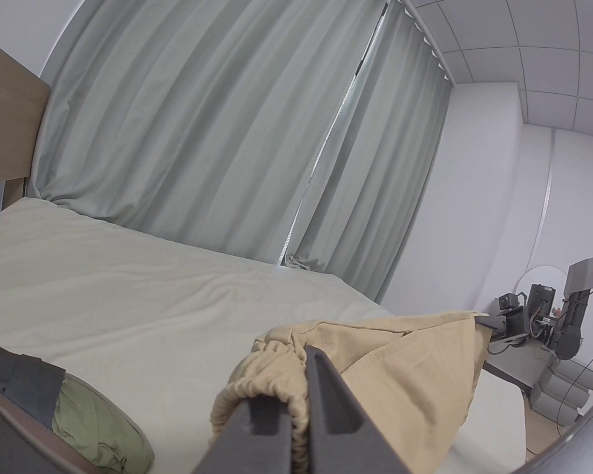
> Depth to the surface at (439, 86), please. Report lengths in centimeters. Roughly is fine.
186 cm
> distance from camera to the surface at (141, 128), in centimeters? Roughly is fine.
79 cm
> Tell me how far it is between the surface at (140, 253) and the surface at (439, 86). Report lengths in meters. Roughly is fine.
2.97 m
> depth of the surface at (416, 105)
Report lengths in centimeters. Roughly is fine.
170 cm
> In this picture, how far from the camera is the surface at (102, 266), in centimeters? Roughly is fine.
50 cm
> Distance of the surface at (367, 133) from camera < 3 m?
Yep
